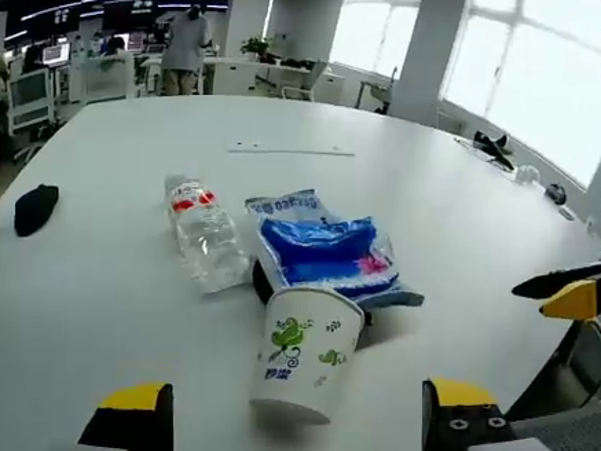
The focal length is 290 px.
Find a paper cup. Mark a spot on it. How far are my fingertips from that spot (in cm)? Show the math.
Where the fingertips would meet: at (293, 370), depth ≈ 12.4 cm
Paper cup: at (312, 325), depth ≈ 18.1 cm
Ahead = object depth - fingertip depth = 18.1 - 12.4 = 5.7 cm
Right of the fingertips ≈ 1.1 cm
Down from the fingertips ≈ -0.8 cm
Straight-line distance = √(ahead² + right² + down²) = √(5.7² + 1.1² + (-0.8)²) = 5.9 cm
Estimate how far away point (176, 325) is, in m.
0.225
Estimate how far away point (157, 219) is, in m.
0.325
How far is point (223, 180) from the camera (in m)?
0.425
